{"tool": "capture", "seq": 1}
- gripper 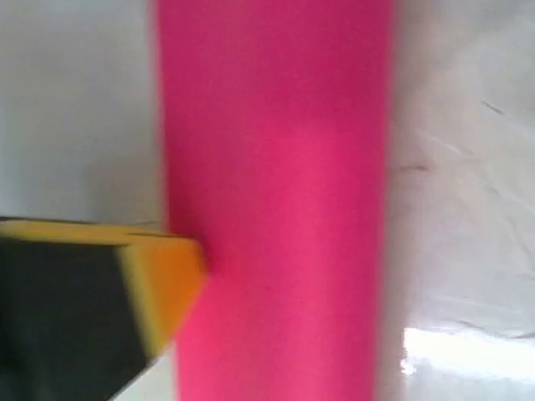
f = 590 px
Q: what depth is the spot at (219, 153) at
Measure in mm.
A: About 179 millimetres
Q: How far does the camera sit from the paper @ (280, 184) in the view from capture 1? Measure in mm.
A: About 163 millimetres
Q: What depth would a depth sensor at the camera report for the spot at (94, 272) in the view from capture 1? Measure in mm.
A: About 155 millimetres
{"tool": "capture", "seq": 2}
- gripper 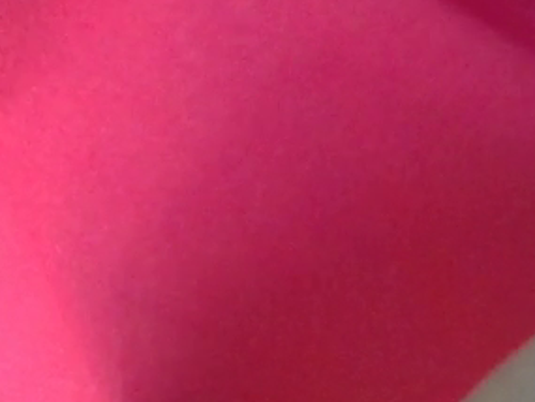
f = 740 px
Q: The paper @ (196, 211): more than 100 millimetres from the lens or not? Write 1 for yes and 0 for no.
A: 0
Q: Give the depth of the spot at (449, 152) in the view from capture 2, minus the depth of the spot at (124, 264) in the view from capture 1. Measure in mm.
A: -94 millimetres
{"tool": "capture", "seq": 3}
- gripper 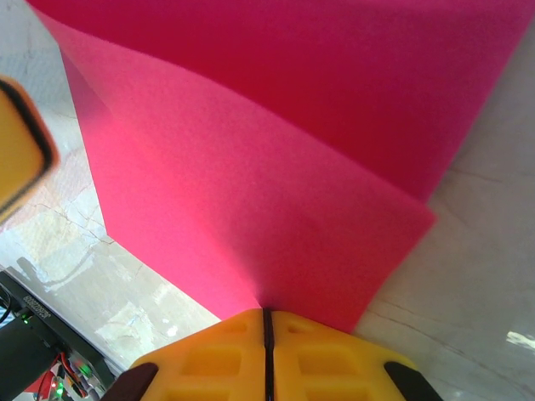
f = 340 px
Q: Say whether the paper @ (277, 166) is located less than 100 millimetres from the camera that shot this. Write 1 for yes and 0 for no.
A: 1
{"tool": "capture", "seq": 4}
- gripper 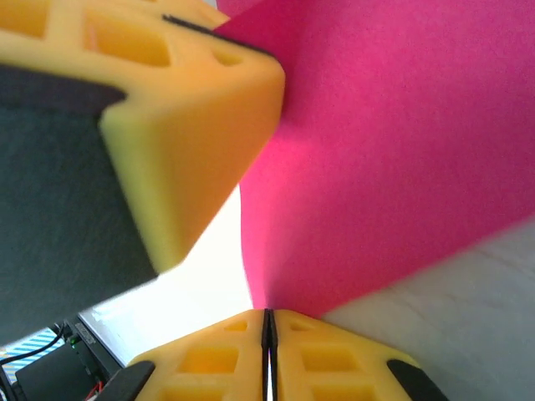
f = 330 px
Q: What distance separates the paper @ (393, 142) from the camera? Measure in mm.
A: About 53 millimetres
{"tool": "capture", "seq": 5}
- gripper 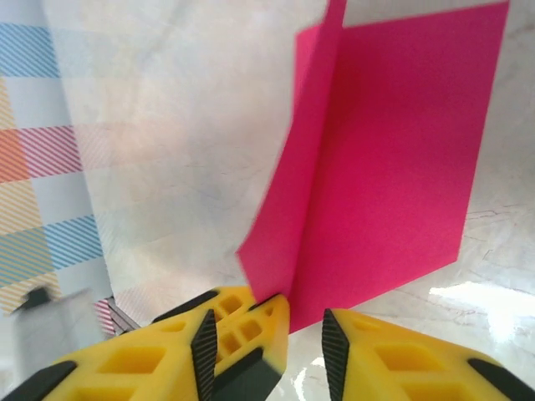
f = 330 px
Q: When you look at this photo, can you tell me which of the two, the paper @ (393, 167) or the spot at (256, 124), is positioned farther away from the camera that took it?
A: The spot at (256, 124)
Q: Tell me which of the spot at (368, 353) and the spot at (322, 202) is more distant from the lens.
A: The spot at (322, 202)
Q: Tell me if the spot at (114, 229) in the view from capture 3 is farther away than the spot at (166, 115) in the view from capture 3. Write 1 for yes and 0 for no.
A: 1
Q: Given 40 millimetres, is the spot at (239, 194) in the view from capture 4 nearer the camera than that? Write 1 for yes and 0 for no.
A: 0
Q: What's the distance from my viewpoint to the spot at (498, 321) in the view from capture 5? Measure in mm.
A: About 131 millimetres
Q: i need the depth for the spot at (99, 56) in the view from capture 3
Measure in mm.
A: About 77 millimetres
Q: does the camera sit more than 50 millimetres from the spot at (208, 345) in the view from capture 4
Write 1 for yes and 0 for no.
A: 1
